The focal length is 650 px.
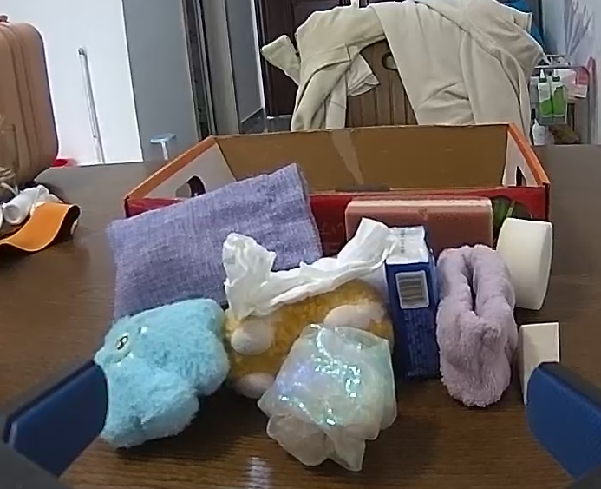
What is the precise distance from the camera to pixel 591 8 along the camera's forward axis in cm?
195.5

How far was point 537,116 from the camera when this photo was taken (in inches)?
80.86

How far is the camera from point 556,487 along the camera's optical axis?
26.5 cm

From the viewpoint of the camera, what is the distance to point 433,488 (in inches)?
11.00

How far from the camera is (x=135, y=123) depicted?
307.0cm

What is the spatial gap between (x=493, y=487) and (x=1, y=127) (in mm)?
739

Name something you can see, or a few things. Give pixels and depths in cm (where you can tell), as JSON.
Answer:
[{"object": "purple knitted cloth", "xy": [212, 229]}, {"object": "rolled lilac towel", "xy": [478, 326], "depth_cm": 31.6}, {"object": "iridescent bath pouf", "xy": [330, 390], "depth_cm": 28.7}, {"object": "yellow plush", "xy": [318, 318], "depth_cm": 34.3}, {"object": "blue plush toy", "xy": [160, 370], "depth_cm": 32.9}, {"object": "red cardboard box", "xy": [525, 178]}]

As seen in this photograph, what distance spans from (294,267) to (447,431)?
13.0 cm

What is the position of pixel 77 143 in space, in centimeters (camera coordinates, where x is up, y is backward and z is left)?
(50.9, -316.7, 115.1)

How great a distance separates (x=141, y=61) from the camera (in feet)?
10.172

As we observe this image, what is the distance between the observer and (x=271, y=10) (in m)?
4.829

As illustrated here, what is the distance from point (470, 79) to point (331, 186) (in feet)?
2.321

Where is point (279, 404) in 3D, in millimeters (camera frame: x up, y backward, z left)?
(-74, -292, 10)

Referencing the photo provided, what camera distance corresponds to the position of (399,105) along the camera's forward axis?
4.398 ft

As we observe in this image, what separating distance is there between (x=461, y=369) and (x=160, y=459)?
16.4 cm

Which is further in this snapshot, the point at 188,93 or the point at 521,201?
the point at 188,93

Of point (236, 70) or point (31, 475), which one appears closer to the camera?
point (31, 475)

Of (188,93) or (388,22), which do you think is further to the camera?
(188,93)
